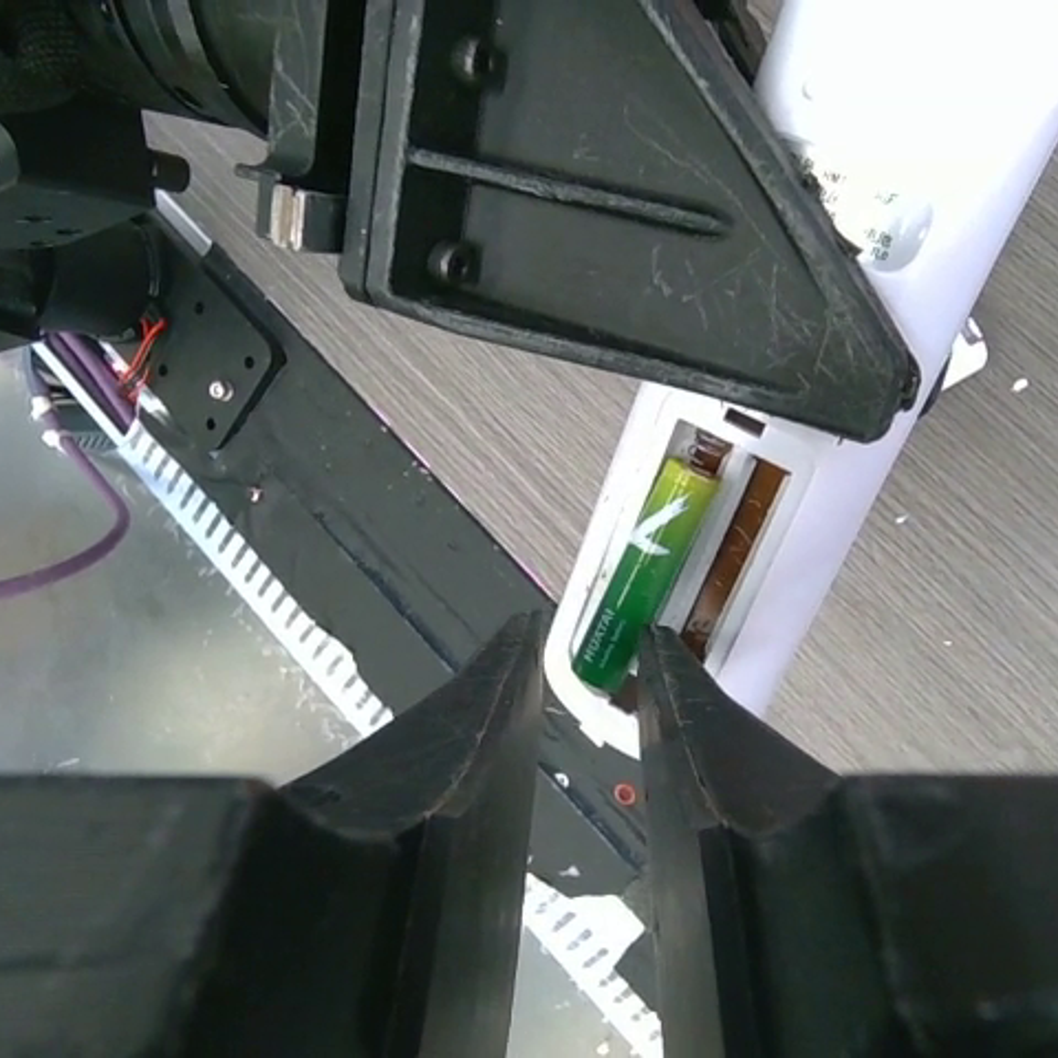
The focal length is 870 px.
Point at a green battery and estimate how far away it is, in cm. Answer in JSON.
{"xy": [684, 486], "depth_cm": 14.5}
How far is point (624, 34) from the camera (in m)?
0.122
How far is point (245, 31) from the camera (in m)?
0.149
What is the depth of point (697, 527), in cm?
14.7
